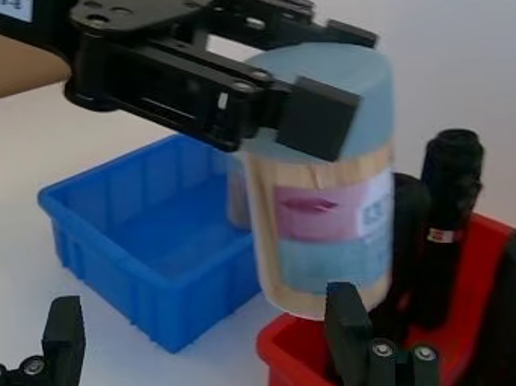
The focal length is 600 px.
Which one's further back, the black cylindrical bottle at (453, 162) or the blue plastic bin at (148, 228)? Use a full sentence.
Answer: Ranking the black cylindrical bottle at (453, 162) and the blue plastic bin at (148, 228) by depth, the farther comes out as the blue plastic bin.
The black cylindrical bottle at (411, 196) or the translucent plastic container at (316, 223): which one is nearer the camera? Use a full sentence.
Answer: In the depth comparison of the black cylindrical bottle at (411, 196) and the translucent plastic container at (316, 223), the closer one is the translucent plastic container.
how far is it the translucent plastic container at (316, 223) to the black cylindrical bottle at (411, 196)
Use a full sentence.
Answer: Between the translucent plastic container at (316, 223) and the black cylindrical bottle at (411, 196), the distance is 17.9 cm.
